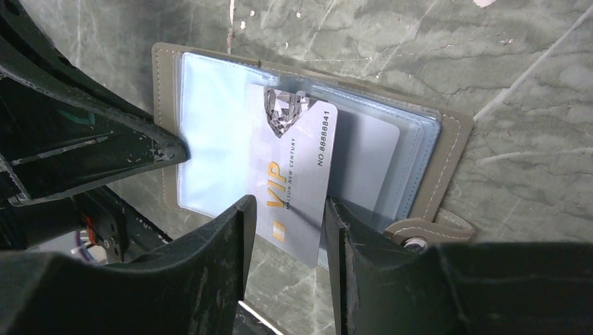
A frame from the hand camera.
Robot, is the VIP credit card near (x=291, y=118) under 7 cm from your finger tips? Yep.
